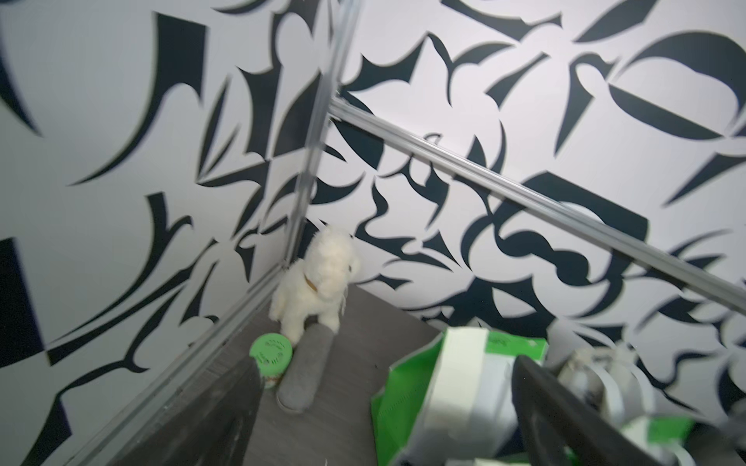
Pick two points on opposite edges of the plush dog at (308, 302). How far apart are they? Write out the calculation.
Real span ≈ 22.4 cm
Opposite edges: (294, 346), (334, 227)
Span in the image = √((334 − 294)² + (346 − 227)²) = 126 px
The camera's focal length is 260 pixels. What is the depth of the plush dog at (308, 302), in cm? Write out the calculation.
Depth = focal length × real span ÷ span in the image = 260 × 22.4 ÷ 126 = 46.2 cm
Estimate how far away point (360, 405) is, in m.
0.474
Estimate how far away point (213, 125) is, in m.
0.343
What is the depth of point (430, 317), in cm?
72.5
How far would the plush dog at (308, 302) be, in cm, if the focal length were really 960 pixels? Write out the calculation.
Depth = focal length × real span ÷ span in the image = 960 × 22.4 ÷ 126 = 170.7 cm
